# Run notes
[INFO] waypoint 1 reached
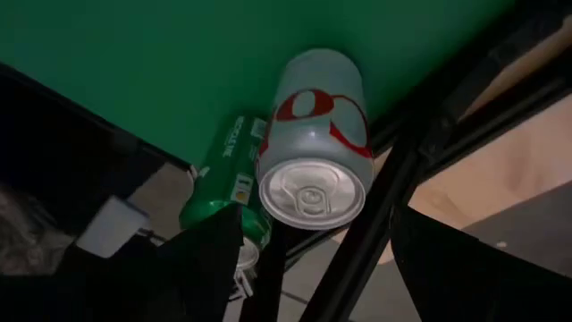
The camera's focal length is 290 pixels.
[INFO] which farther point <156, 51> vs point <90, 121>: point <90, 121>
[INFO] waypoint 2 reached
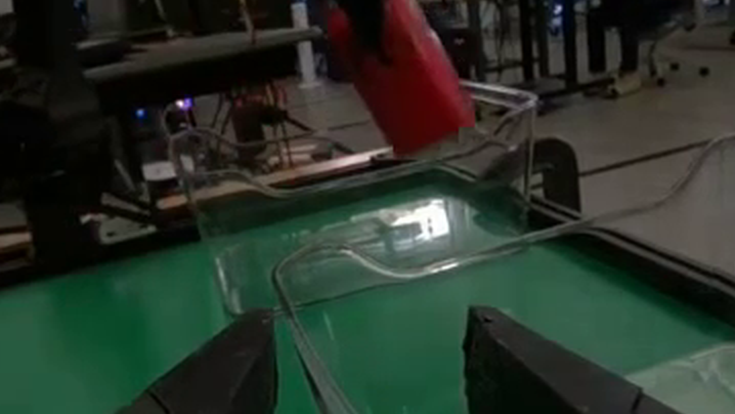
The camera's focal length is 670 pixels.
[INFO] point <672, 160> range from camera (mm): 2842
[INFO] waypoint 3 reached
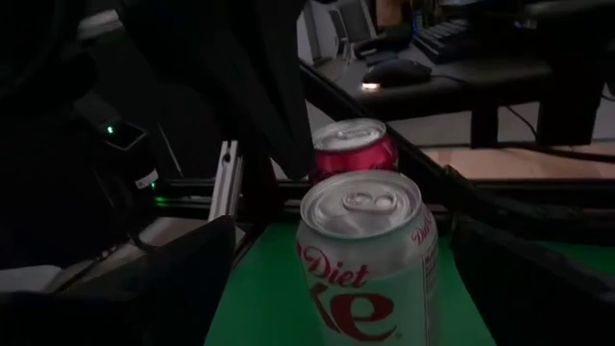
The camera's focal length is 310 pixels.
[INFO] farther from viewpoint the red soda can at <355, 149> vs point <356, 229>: red soda can at <355, 149>
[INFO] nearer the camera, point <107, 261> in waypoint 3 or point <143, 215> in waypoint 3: point <143, 215> in waypoint 3
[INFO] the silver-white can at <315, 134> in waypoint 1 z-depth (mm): 144
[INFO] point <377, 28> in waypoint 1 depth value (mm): 207
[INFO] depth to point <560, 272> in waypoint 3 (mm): 64
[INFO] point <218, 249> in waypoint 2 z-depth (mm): 570
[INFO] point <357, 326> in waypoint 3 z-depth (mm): 130
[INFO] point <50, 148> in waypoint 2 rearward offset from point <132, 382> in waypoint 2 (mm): 140
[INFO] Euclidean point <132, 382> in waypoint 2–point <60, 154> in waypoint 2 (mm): 239
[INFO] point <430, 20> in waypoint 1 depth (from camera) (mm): 200
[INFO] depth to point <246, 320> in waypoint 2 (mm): 95
